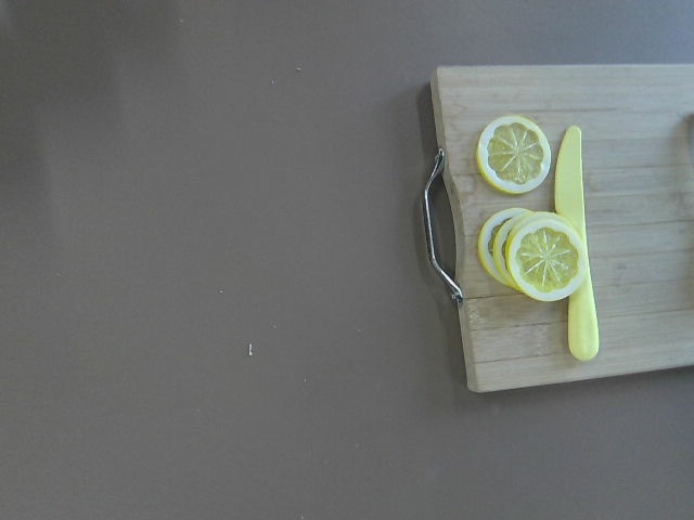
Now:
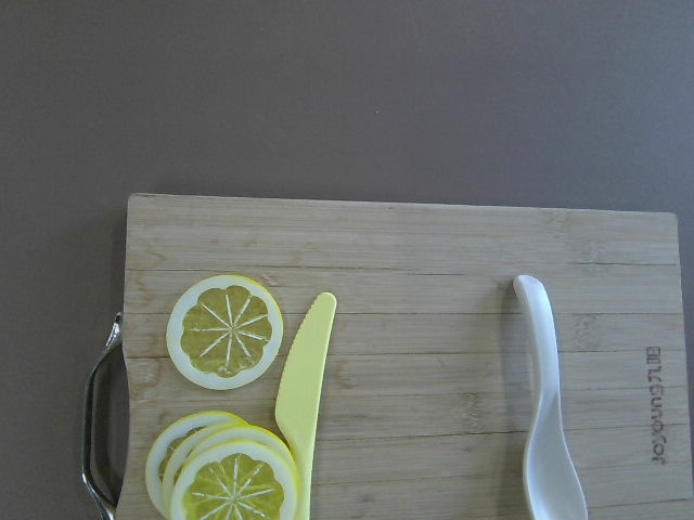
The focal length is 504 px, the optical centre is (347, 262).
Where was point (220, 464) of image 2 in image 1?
[534, 234]
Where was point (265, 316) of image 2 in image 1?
[537, 143]
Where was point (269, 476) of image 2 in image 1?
[566, 241]
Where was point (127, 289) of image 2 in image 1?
[445, 130]
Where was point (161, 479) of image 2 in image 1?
[491, 253]
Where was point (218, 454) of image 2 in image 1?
[532, 228]
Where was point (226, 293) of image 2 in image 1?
[511, 128]
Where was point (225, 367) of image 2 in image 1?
[518, 178]
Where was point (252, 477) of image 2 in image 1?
[556, 242]
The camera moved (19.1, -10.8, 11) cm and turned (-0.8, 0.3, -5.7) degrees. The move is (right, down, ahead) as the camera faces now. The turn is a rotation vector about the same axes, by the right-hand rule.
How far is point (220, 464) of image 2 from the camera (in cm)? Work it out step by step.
Match in image 1: (534, 234)
Lens distortion: small
Without the rotation = (534, 234) rotated by (0.8, -0.3, 5.7) degrees = (533, 246)
Disparity in x = 533 - 220 = 313 px
Pixels from centre = 533 - 347 = 186 px
Depth = (focal length · move right - pixels from centre · move ahead) / disparity = (504 · 19.1 - 186 · 11) / 313 = (9626.4 - 2046) / 313 = 7580.4 / 313 = 24.2 cm
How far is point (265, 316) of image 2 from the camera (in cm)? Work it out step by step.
Match in image 1: (537, 143)
Lens distortion: small
Without the rotation = (537, 143) rotated by (0.8, -0.3, 5.7) degrees = (546, 155)
Disparity in x = 546 - 265 = 281 px
Pixels from centre = 546 - 347 = 199 px
Depth = (focal length · move right - pixels from centre · move ahead) / disparity = (504 · 19.1 - 199 · 11) / 281 = (9626.4 - 2189) / 281 = 7437.4 / 281 = 26.5 cm
